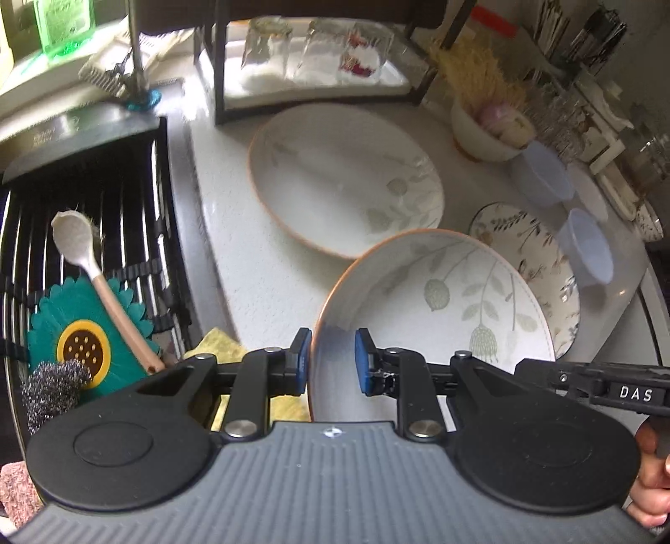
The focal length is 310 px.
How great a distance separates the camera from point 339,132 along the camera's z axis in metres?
0.313

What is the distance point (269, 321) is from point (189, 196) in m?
0.134

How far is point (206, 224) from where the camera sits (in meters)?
0.249

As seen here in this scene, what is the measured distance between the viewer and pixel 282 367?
10.3 cm

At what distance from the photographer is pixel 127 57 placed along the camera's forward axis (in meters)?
0.244

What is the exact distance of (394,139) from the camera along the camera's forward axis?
31.5cm

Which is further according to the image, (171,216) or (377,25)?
(377,25)

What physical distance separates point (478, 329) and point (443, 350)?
1.23 inches

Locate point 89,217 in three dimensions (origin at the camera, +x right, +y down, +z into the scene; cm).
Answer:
(-29.5, -5.5, 29.0)

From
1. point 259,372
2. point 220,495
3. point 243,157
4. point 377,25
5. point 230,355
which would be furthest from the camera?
point 377,25

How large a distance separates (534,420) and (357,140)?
314 mm

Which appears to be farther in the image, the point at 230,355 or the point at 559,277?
the point at 559,277

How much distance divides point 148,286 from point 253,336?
155 mm

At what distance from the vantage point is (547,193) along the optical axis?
0.354 m

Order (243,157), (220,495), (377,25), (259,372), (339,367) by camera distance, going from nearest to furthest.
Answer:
1. (220,495)
2. (259,372)
3. (339,367)
4. (243,157)
5. (377,25)

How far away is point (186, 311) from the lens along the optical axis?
0.748 ft

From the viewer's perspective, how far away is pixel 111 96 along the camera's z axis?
28.0 centimetres

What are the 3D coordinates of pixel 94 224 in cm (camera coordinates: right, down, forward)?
(-27.8, -4.5, 28.1)

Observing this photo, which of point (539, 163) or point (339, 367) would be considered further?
point (539, 163)

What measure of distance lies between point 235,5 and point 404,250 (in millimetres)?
313

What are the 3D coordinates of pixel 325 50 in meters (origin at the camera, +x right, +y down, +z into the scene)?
(-0.012, -0.279, 0.344)

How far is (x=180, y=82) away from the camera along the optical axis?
1.053ft

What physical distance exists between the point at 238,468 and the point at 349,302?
126mm
